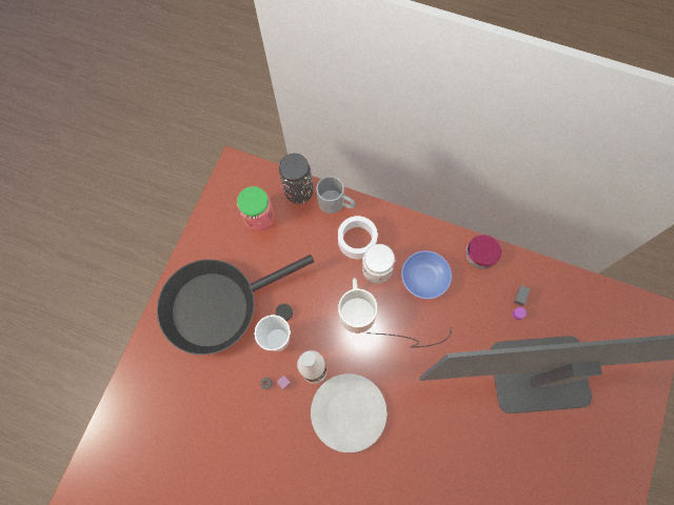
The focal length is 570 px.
true distance the mug at (332, 192) to the monitor at (551, 358) - 0.74 metres
the surface at (471, 263)/the monitor at (551, 358) farther from lens - The surface at (471, 263)
the surface at (124, 136) range from camera - 2.44 metres
the mug at (332, 192)/the surface at (625, 358) farther from lens - The mug at (332, 192)
real distance the surface at (477, 79) to the surface at (625, 358) - 0.74 metres
the surface at (176, 291) or the surface at (146, 286) farther away - The surface at (146, 286)
the surface at (334, 397) observed depth - 1.37 metres
the surface at (477, 79) depth from viewpoint - 1.42 metres
